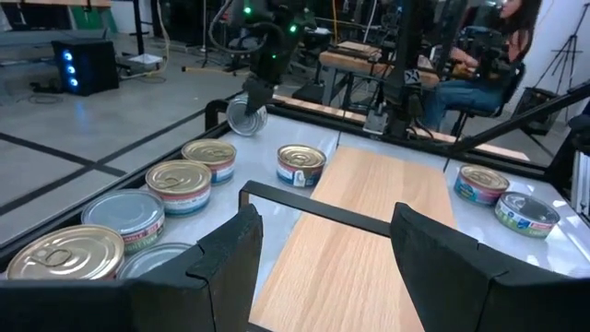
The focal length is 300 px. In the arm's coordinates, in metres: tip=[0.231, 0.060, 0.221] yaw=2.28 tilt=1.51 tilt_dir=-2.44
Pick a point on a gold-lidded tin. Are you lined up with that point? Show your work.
Gold-lidded tin: at (76, 253)
Going straight down, the gripper lands: below the picture
Error right in the picture ~ -0.207 m
Error up in the picture ~ 0.139 m
Picture right, in the arm's axes = (cos(yaw), sin(yaw)) = (cos(2.28), sin(2.28)) = (-0.651, 0.759)
Picture up, in the arm's axes = (-sin(yaw), cos(yaw)) = (-0.759, -0.651)
Move = error right * picture right + error up * picture up = -0.207 * (-0.651, 0.759) + 0.139 * (-0.759, -0.651) = (0.029, -0.248) m
New position = tip + move = (0.231, 0.060) + (0.029, -0.248) = (0.260, -0.188) m
Distance to move = sqrt(0.029**2 + (-0.248)**2) = 0.250 m
Lined up (within 0.02 m)? 0.250 >= 0.02, so no
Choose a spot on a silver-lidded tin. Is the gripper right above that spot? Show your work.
Silver-lidded tin: at (127, 210)
Going straight down, the gripper lands: below the picture
Error right in the picture ~ -0.201 m
Error up in the picture ~ 0.223 m
Picture right, in the arm's axes = (cos(yaw), sin(yaw)) = (cos(2.28), sin(2.28)) = (-0.651, 0.759)
Picture up, in the arm's axes = (-sin(yaw), cos(yaw)) = (-0.759, -0.651)
Move = error right * picture right + error up * picture up = -0.201 * (-0.651, 0.759) + 0.223 * (-0.759, -0.651) = (-0.038, -0.298) m
New position = tip + move = (0.231, 0.060) + (-0.038, -0.298) = (0.193, -0.238) m
Distance to move = sqrt((-0.038)**2 + (-0.298)**2) = 0.300 m
Lined up (within 0.02 m)? 0.300 >= 0.02, so no
